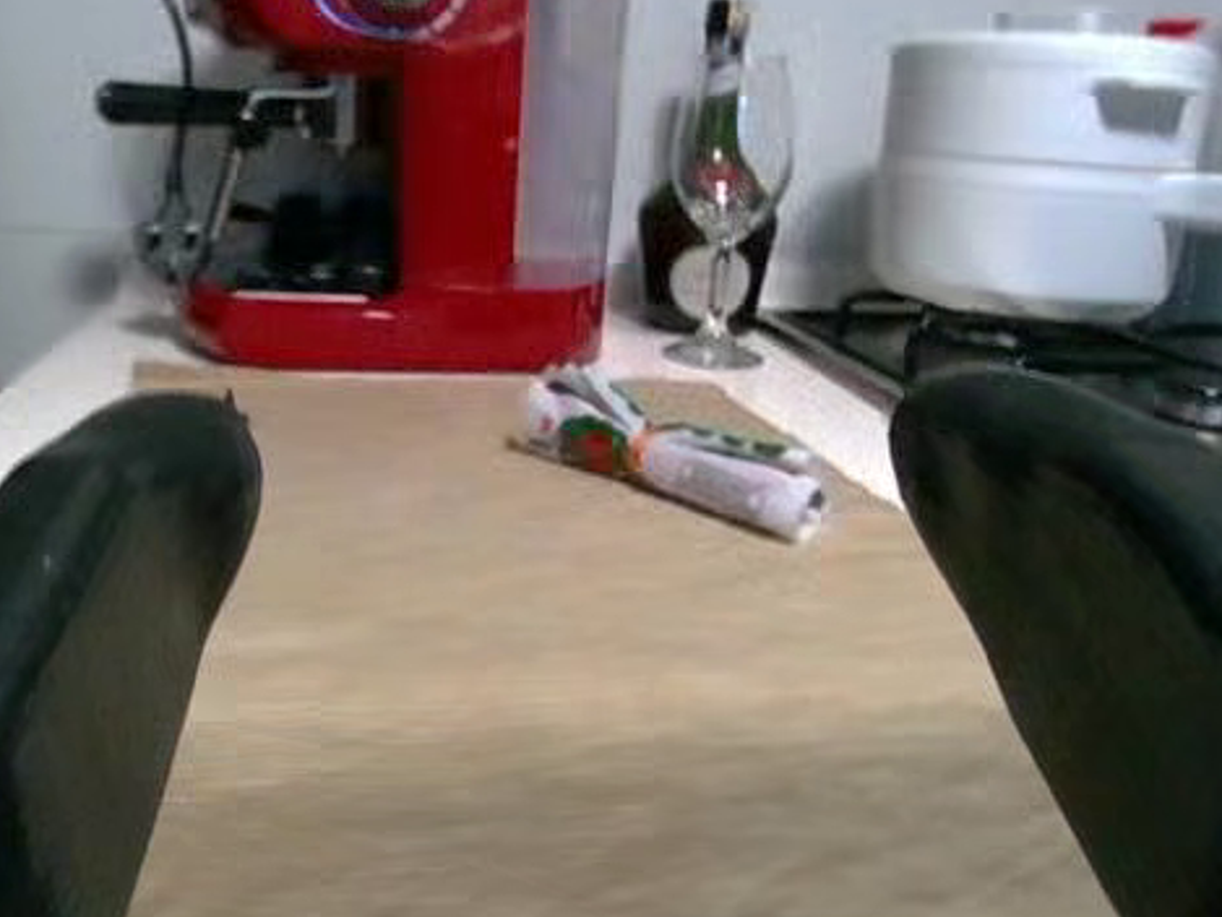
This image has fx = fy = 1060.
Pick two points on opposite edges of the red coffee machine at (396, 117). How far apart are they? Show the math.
Real size ≈ 28.7 cm
Edge pixels: (105, 90), (614, 138)
Apparent size = √((614 - 105)² + (138 - 90)²) = 511 px
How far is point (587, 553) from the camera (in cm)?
34.7
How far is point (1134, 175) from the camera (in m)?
0.571
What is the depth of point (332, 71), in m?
0.557
